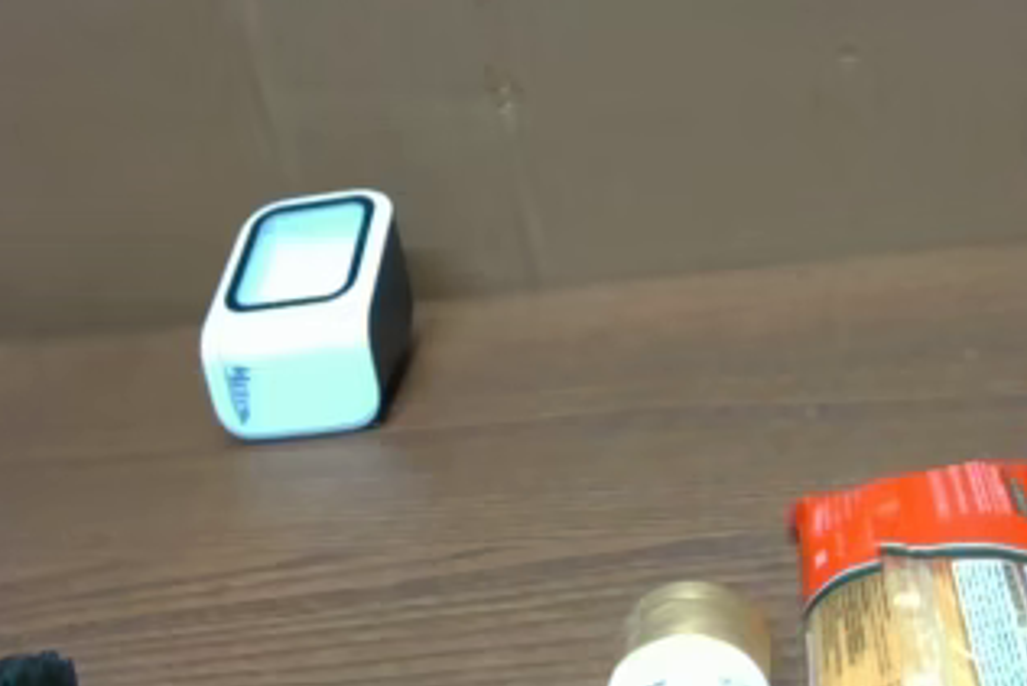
With columns numbered from the right edge, is the column shift that would bring the white barcode scanner at [307, 310] to the centre negative or positive? -> negative
If a divider is placed between the white barcode scanner at [307, 310] and the gold cap at [700, 619], on which side of it in the image does the white barcode scanner at [307, 310] end up, left or right? -> left
If a depth map placed the gold cap at [700, 619] at the distance where the white barcode scanner at [307, 310] really is, would the mapped distance for the gold cap at [700, 619] be too low or too high? -> too high
